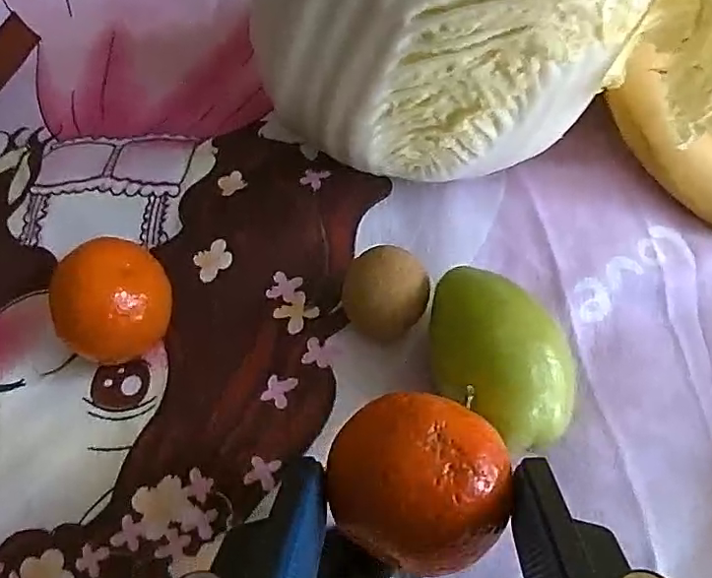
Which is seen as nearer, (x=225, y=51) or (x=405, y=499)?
(x=405, y=499)

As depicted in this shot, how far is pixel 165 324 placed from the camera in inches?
6.81

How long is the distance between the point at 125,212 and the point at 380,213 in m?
0.089

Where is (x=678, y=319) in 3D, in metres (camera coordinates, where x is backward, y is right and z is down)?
(-0.181, 0.107, 0.009)

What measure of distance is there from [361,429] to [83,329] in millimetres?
88

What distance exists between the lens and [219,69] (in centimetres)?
23.7

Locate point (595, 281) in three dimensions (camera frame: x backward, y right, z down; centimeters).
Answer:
(-18.5, 7.7, -0.3)

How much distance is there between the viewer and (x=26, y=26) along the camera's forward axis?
0.838ft

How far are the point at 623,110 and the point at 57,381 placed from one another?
0.669ft

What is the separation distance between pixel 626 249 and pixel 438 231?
65 millimetres

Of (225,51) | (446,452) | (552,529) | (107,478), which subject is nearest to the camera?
(552,529)

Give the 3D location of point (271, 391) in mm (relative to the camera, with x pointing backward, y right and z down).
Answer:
(-172, -25, 29)

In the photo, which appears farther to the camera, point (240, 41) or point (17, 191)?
point (240, 41)

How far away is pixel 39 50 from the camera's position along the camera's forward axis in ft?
0.798

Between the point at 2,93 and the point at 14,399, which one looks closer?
the point at 14,399

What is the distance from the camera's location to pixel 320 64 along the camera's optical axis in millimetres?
153

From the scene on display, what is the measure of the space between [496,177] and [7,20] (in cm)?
26.3

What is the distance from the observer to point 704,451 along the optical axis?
0.524 ft

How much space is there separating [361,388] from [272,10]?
0.110 meters

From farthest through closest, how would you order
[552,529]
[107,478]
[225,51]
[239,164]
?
[225,51] > [239,164] > [107,478] > [552,529]

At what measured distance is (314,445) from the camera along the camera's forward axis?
0.164 meters

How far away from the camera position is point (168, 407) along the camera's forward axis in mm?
169

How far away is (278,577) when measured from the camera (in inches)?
3.25
